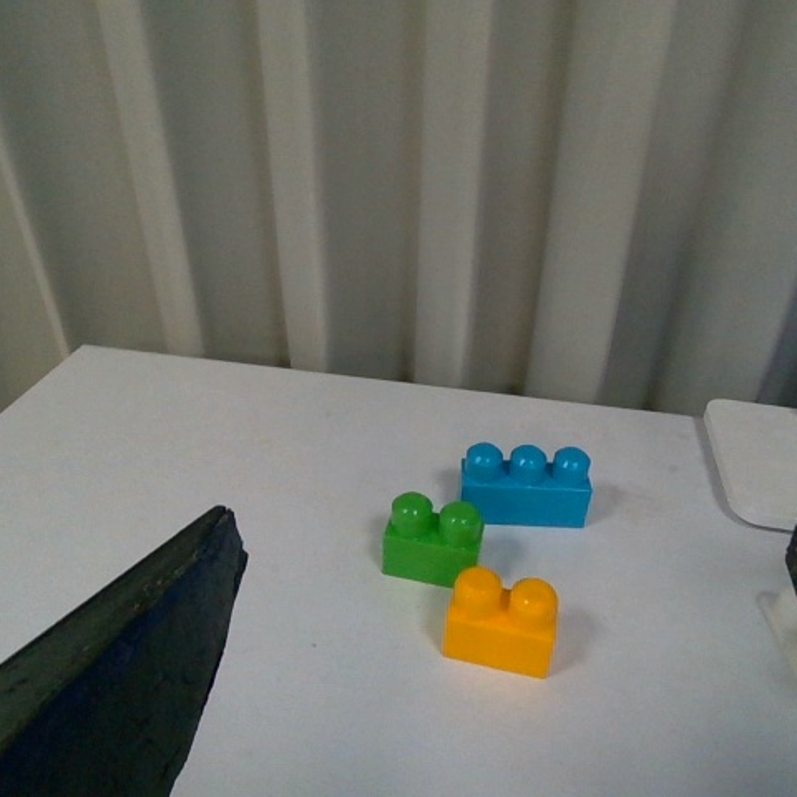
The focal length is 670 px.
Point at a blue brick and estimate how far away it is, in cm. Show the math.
Pixel: (518, 490)
Edges: (460, 481), (591, 489)
Span in pixels = √((591 − 460)² + (489 − 481)²) = 131 px
Real span ≈ 9.7 cm
Distance from the camera = focal length × real span / span in pixels = 670 × 9.7 / 131 = 49.6 cm
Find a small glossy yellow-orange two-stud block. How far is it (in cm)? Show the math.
Pixel: (503, 630)
Edges: (448, 609), (555, 631)
Span in pixels = √((555 − 448)² + (631 − 609)²) = 109 px
Real span ≈ 6.3 cm
Distance from the camera = focal length × real span / span in pixels = 670 × 6.3 / 109 = 38.7 cm
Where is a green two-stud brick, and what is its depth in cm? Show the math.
Pixel: (430, 547)
Edges: (386, 530), (479, 549)
Span in pixels = √((479 − 386)² + (549 − 530)²) = 95 px
Real span ≈ 6.3 cm
Distance from the camera = focal length × real span / span in pixels = 670 × 6.3 / 95 = 44.4 cm
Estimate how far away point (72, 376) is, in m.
0.653
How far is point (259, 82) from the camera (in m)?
0.598
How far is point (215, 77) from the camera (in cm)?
60.1
